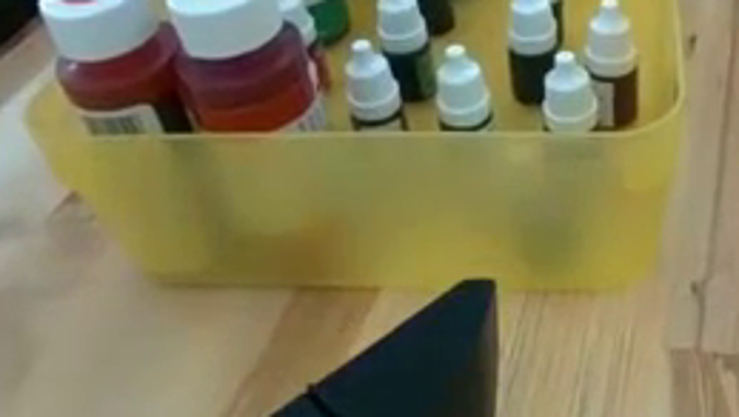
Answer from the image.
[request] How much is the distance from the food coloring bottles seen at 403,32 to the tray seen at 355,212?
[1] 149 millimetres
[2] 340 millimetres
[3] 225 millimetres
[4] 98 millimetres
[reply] [4]
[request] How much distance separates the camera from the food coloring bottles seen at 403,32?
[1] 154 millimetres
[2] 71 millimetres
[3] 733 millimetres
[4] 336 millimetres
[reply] [4]
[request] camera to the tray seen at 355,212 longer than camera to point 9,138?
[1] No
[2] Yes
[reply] [1]
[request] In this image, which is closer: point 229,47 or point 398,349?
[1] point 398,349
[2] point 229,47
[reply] [1]
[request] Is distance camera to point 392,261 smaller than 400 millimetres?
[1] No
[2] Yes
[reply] [2]
